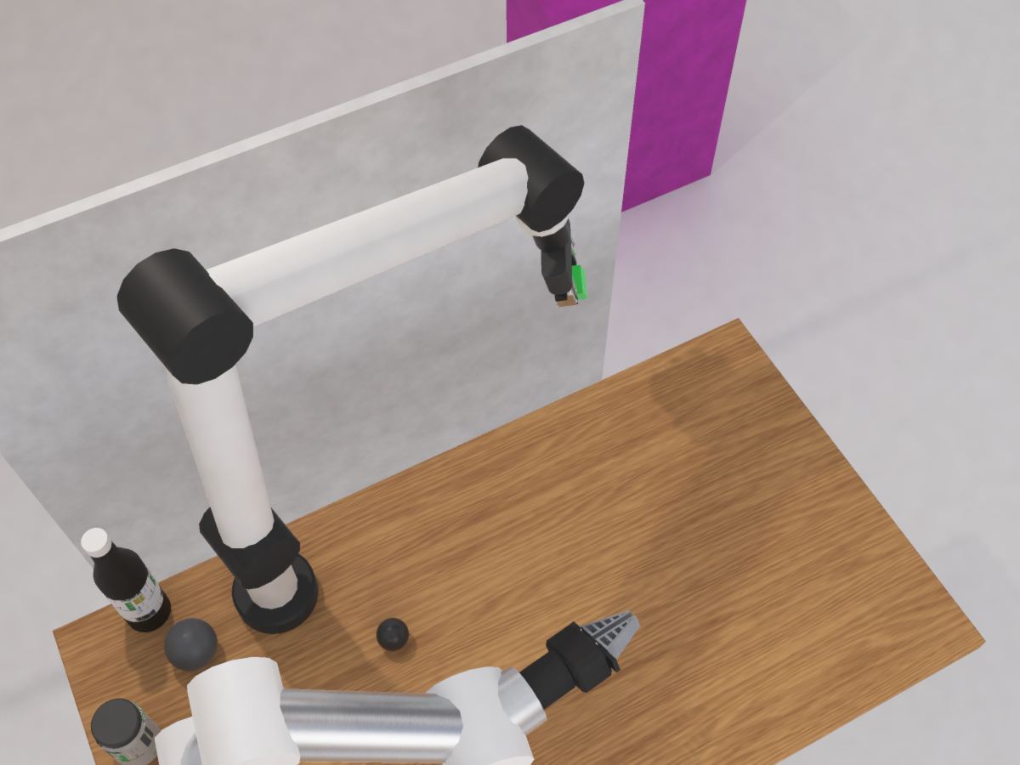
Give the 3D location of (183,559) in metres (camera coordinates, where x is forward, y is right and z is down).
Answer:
(2.283, -0.646, 0.350)

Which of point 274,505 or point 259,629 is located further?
point 274,505

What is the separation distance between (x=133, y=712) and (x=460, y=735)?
40.7 centimetres

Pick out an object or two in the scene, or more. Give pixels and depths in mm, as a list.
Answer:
- jar (125, 732): 1354 mm

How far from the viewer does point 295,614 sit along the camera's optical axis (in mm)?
1501

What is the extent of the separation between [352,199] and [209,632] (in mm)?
648

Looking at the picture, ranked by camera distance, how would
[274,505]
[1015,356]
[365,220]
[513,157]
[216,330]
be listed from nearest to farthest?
1. [216,330]
2. [365,220]
3. [513,157]
4. [274,505]
5. [1015,356]

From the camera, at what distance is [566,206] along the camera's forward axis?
1320 mm

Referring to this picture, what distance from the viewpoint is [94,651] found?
151.2cm

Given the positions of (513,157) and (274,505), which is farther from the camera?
(274,505)

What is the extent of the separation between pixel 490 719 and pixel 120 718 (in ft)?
1.479

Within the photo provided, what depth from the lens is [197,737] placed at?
1187 millimetres

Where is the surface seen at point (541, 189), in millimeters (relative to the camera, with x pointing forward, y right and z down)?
(1262, 35, -211)

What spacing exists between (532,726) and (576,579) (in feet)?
0.981

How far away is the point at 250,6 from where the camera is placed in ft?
11.533

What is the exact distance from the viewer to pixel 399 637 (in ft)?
4.858

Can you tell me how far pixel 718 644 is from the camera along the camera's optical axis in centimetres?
151.1

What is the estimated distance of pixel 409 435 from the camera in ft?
7.642
